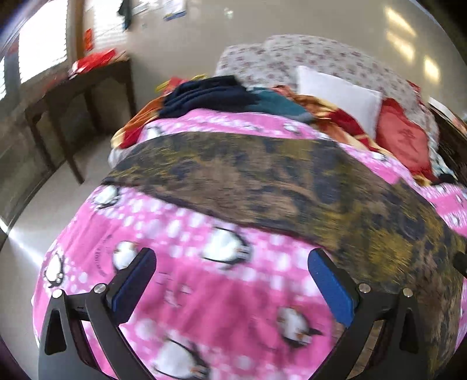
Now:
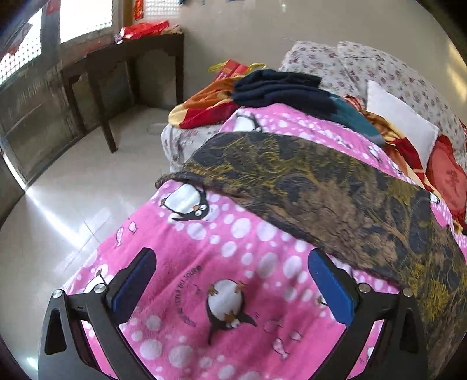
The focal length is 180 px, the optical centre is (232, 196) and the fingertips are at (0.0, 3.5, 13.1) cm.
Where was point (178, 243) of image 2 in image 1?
[99, 222]
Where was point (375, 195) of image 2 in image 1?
[263, 159]
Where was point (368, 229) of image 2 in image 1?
[258, 190]
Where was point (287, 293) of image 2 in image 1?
[171, 250]
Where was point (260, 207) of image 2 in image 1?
[148, 188]
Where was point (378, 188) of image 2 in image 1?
[267, 152]
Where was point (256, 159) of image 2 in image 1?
[154, 157]
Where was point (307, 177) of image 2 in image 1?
[194, 160]
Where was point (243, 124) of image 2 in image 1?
[152, 134]
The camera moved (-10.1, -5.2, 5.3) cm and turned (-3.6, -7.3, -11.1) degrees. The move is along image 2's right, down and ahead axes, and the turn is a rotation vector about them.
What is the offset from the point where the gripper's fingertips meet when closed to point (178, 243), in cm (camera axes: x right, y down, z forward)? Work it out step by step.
Match in image 1: (99, 222)
Lens distortion: significant, but it mostly cancels in the depth
With the camera's turn undone = (99, 222) rotated by (3.6, 7.3, 11.1) degrees = (131, 187)
Parallax in y = 187 - 243 = -56 px
Pixels from centre = 187 - 196 = -9 px
Depth = (focal length * move down - pixels from centre * move ahead) / parallax = (180 * (-5.2) - (-9) * 5.3) / (-56) = (-936 - (-47.7)) / (-56) = -888.3 / (-56) = 15.9 cm
Right of the camera ≈ -5.1 cm
Down from the camera ≈ 4.4 cm
From the fingertips = (right, down, depth) - fingertips = (-5.1, 4.4, 15.9) - (0.0, 3.5, 13.1) = (-5.1, 0.9, 2.8) cm
Would the fingertips close on that exact spot? no
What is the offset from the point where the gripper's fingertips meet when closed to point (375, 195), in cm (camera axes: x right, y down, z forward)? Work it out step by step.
Match in image 1: (263, 159)
Lens distortion: too large to triangulate
Estimated depth ≈ 17.8 cm
Right of the camera ≈ 18.5 cm
Down from the camera ≈ 0.0 cm
From the fingertips = (right, down, depth) - fingertips = (18.5, 0.0, 17.8) - (0.0, 3.5, 13.1) = (18.5, -3.5, 4.7) cm
Would the fingertips close on that exact spot? no
